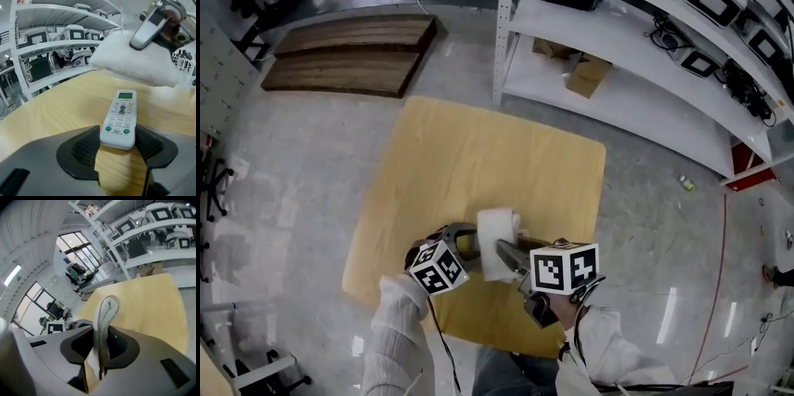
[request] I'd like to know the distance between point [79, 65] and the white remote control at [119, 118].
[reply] 124.7 centimetres
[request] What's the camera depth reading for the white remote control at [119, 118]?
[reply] 10.2 centimetres
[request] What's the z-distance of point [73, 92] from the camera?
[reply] 25.4 centimetres
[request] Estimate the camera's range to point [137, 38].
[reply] 8.0 centimetres
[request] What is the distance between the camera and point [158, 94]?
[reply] 16.1 centimetres
